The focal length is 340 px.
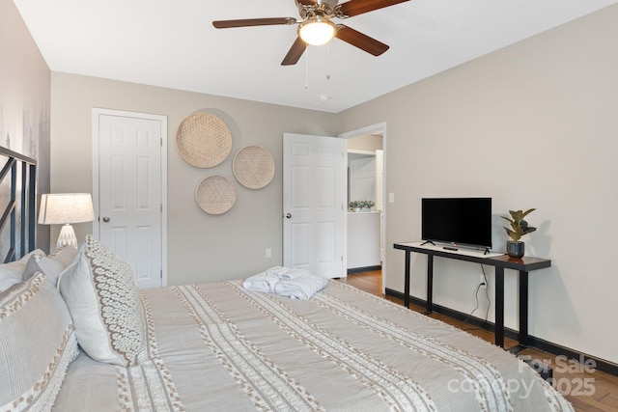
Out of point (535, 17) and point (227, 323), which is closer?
point (227, 323)

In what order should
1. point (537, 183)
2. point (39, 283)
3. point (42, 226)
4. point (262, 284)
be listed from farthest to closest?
point (42, 226)
point (537, 183)
point (262, 284)
point (39, 283)

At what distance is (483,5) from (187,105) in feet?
10.5

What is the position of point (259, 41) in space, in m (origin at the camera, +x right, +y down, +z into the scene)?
(-0.41, -1.37, 2.86)

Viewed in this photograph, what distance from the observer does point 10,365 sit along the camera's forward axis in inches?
30.4

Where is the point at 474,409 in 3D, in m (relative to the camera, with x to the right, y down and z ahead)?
(0.55, 0.68, 1.15)

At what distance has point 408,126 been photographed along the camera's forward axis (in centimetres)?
393

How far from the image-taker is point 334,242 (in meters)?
5.01

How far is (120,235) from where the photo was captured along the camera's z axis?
3812 millimetres

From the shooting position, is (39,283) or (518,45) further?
(518,45)

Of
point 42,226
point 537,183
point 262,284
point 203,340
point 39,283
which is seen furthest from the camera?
point 42,226

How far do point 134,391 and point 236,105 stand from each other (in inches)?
151

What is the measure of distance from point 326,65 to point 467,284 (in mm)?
2535

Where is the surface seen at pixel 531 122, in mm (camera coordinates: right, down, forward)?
(1804, -681, 2795)

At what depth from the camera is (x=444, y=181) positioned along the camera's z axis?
3.52m

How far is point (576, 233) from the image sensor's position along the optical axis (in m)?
2.52

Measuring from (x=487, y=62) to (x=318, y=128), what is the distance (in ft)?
7.98

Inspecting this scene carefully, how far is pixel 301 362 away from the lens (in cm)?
128

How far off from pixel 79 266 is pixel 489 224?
2864mm

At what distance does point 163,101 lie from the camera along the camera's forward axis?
13.2ft

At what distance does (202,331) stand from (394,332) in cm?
87

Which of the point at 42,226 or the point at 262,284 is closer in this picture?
the point at 262,284

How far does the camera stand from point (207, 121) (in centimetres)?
419
